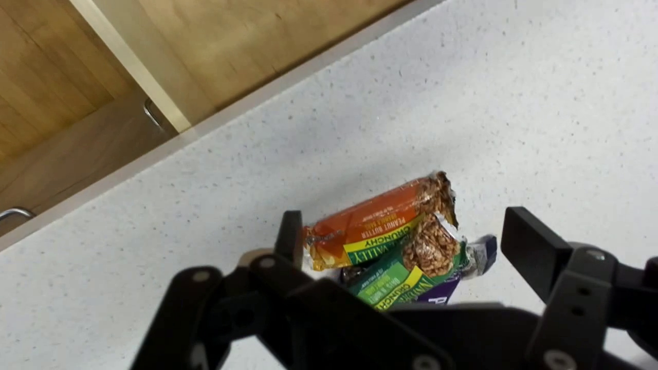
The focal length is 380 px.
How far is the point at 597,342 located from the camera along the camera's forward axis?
0.237 feet

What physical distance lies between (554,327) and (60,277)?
32.5cm

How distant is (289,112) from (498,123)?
157mm

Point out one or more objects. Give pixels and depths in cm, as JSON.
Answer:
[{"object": "green bar", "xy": [403, 273], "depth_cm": 27.2}, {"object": "orange bar", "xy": [368, 226], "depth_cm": 27.8}, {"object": "worktop", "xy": [514, 113], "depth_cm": 27.9}]

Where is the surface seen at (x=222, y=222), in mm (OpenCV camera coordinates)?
(-82, 32, 282)

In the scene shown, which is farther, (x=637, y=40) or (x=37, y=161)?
(x=37, y=161)

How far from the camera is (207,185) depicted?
264 millimetres

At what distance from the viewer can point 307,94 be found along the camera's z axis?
244 mm

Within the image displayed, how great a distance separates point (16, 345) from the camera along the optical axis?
30.6 centimetres

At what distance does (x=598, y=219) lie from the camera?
0.354 metres

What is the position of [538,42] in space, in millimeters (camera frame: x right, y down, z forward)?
(140, -93, 254)

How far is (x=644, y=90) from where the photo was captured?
0.946 ft

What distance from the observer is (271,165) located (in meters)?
0.266

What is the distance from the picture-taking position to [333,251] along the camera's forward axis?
0.928 feet

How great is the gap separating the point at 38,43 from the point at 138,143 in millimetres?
751

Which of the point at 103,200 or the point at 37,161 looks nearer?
the point at 103,200

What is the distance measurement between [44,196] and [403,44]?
482 mm
